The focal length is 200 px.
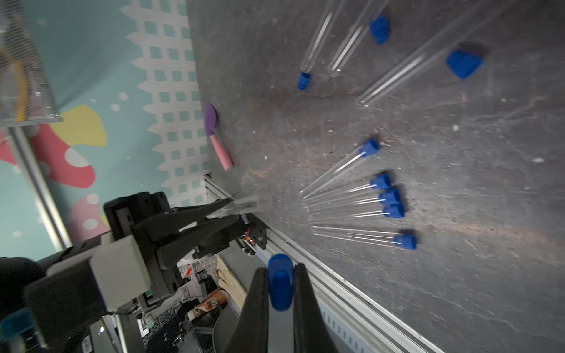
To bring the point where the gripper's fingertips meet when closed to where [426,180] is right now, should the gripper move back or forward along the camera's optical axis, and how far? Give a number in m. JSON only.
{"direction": "forward", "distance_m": 0.106}

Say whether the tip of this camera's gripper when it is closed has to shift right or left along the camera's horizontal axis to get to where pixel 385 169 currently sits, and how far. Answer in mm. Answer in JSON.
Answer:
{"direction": "right", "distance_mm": 125}

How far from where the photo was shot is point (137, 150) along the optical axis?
2.048 ft

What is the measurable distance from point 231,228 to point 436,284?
393 millimetres

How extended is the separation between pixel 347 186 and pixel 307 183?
0.259 feet

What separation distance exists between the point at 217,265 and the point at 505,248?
35.40 inches

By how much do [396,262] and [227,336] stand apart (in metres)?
1.048

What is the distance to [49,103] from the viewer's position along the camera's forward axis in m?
0.399

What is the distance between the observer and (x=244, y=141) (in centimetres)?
47.3

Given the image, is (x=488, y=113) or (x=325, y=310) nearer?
(x=488, y=113)

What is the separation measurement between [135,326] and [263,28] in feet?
3.745

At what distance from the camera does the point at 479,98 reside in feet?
0.525

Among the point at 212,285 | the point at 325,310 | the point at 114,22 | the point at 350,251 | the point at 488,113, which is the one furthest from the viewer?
the point at 212,285

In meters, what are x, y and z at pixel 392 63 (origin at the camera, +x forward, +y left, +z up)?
(0.201, -0.116, 0.102)

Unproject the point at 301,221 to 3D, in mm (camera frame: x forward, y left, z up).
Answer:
(373, -44, -89)

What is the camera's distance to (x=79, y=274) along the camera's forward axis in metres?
0.106

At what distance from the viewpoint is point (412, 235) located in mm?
219

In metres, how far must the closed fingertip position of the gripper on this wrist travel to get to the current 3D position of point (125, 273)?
0.092

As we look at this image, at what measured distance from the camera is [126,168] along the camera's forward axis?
2.015 ft

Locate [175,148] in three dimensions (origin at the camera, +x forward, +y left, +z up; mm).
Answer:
(694, 359, 75)

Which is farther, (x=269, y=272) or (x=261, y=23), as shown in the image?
(x=261, y=23)

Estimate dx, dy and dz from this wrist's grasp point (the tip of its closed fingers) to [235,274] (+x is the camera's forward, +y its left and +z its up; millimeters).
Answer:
(656, 161, -316)

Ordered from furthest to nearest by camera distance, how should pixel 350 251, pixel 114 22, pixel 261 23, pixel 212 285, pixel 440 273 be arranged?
pixel 212 285 > pixel 114 22 > pixel 261 23 > pixel 350 251 > pixel 440 273

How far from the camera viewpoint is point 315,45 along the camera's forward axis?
0.263m

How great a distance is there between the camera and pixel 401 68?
0.195 metres

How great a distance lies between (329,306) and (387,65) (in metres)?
0.371

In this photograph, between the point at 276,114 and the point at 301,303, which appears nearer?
the point at 301,303
